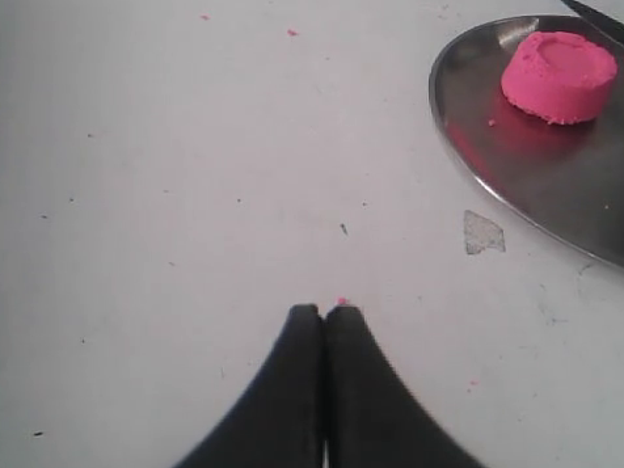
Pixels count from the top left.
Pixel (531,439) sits 0.26 m from the camera.
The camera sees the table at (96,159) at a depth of 0.34 m.
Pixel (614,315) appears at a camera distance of 0.31 m.
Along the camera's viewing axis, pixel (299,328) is 0.11 m out.
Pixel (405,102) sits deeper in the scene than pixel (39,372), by 0.15 m.
